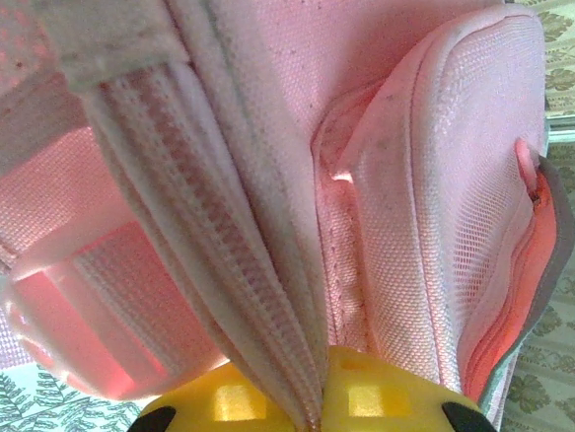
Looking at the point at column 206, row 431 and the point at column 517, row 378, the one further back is the point at column 517, row 378.
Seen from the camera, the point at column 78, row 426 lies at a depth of 17.0cm.
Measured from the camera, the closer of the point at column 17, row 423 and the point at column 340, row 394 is the point at column 340, row 394.
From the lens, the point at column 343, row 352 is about 8.3cm away.
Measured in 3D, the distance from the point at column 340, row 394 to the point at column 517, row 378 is 81.0cm.
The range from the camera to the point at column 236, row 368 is 7.7cm.
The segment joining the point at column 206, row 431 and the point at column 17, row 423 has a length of 14.3cm.
